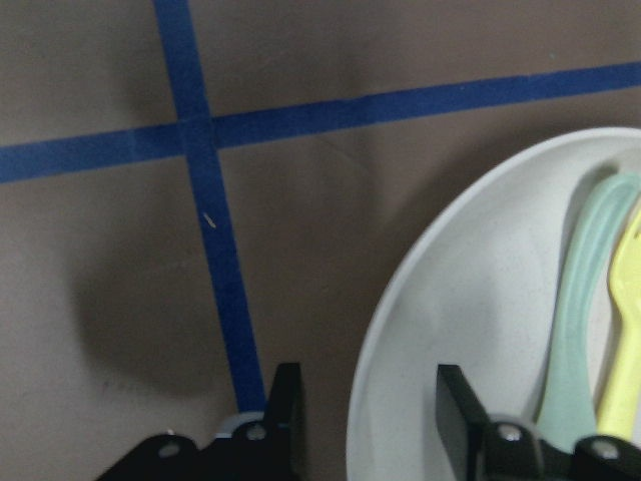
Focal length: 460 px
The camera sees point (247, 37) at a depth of 0.155 metres.
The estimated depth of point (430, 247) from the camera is 0.173 metres.
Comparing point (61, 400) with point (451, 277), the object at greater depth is point (451, 277).
